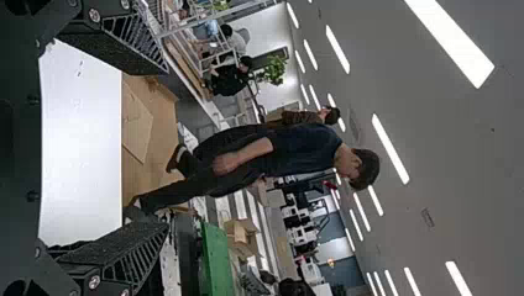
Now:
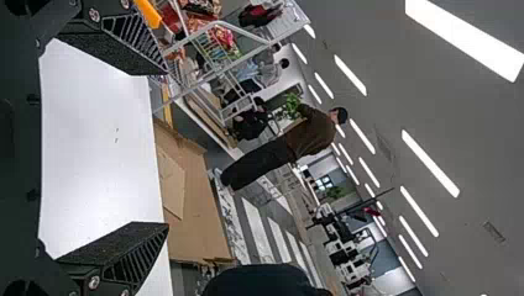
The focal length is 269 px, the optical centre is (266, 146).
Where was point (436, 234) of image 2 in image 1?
[381, 214]
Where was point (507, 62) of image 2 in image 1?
[479, 69]
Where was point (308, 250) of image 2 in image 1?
[264, 211]
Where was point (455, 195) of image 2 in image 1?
[405, 182]
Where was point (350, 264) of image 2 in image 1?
[301, 229]
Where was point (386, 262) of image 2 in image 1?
[333, 231]
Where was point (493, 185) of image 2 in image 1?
[438, 178]
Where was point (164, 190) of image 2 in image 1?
[129, 132]
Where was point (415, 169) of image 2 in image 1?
[377, 153]
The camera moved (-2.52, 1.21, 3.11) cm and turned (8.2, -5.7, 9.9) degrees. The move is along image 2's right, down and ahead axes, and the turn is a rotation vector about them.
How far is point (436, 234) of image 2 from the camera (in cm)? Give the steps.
Same point in image 1: (381, 214)
Lens distortion: small
Corrected for the turn = (381, 214) rotated by (-8.2, 5.7, -9.9) degrees = (435, 236)
Parallax in y = 236 - 234 = 2 px, too small to triangulate
Estimated depth ≈ 556.4 cm
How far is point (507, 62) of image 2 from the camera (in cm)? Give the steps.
Same point in image 1: (479, 69)
Lens distortion: small
Corrected for the turn = (479, 69) rotated by (-8.2, 5.7, -9.9) degrees = (501, 66)
Parallax in x = 501 - 507 = -6 px, too small to triangulate
Estimated depth ≈ 192.0 cm
